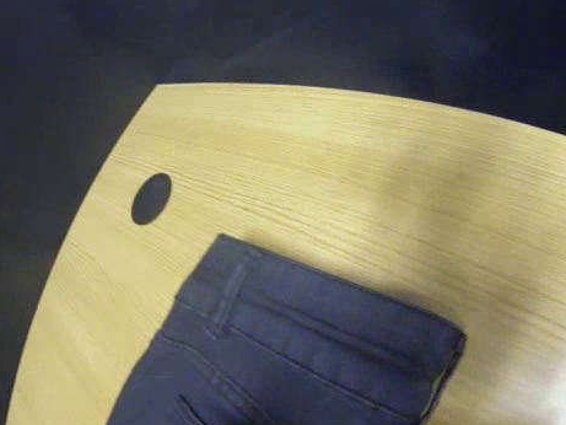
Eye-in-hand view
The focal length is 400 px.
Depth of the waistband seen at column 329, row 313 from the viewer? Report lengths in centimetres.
21.6 centimetres
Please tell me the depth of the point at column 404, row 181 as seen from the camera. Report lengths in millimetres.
248 millimetres
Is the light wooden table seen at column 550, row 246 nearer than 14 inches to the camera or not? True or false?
True
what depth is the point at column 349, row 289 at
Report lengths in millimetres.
216 millimetres
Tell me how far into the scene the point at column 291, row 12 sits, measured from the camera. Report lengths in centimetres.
40.1 centimetres
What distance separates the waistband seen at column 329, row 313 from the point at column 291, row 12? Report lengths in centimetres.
37.6 centimetres
